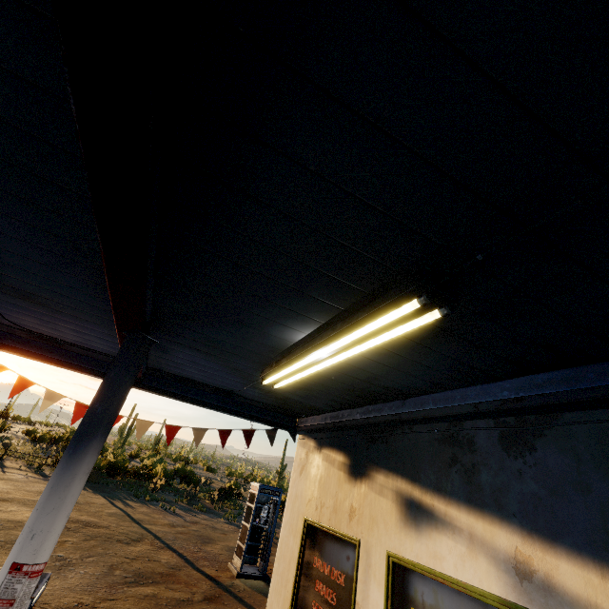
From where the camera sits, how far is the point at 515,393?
292 cm

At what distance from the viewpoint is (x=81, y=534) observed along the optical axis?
10555mm

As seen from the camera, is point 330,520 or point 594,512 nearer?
point 594,512

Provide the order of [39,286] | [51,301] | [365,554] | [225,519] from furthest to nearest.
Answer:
[225,519]
[365,554]
[51,301]
[39,286]

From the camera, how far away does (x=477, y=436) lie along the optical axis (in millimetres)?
3307

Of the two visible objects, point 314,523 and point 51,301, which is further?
point 314,523

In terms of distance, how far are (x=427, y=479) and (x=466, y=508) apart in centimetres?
56

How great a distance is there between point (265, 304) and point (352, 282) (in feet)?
2.91

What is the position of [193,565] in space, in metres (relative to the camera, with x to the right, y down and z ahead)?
(-3.74, 8.81, 10.27)

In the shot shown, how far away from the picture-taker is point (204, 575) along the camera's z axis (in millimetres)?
9633

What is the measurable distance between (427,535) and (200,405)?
15.1ft

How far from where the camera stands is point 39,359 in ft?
17.6

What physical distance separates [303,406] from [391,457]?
2.04 meters

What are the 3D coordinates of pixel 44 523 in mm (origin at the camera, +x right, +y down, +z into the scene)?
(-2123, 1790, 2484)

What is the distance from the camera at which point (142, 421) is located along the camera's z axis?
562 cm

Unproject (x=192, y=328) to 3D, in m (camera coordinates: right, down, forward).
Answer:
(-1.29, 0.28, 3.51)

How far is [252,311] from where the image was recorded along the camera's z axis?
2.85m

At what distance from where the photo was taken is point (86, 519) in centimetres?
1234

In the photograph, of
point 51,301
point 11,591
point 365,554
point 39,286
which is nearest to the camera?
point 11,591

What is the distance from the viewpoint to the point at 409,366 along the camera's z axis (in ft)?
10.6

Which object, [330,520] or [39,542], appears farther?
[330,520]

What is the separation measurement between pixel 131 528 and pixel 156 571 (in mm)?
4743

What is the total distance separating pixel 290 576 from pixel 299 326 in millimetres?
5150
